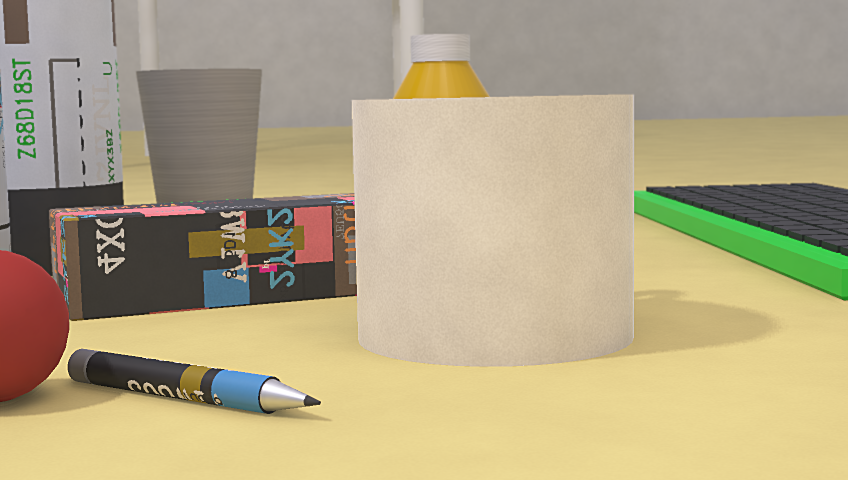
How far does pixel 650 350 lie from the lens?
36.2 cm

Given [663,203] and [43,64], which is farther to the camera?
[663,203]

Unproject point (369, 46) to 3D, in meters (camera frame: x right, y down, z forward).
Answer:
(-0.164, -0.582, 3.626)

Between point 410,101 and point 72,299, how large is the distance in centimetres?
16.1

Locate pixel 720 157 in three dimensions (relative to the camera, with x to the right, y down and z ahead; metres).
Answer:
(0.355, -0.099, 1.442)

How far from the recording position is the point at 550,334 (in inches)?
13.61

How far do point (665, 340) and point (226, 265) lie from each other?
0.553ft

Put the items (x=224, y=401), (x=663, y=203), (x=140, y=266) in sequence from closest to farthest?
(x=224, y=401) → (x=140, y=266) → (x=663, y=203)

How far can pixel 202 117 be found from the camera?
0.634m

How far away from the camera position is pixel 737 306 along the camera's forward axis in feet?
1.424

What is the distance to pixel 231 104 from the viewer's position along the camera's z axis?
640 millimetres

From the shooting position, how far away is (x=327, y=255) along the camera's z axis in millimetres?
467

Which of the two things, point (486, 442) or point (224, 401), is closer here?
point (486, 442)

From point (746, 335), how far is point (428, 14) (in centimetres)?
332.0

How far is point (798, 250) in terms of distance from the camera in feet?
1.589

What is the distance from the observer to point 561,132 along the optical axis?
340 millimetres

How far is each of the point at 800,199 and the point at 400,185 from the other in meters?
0.385

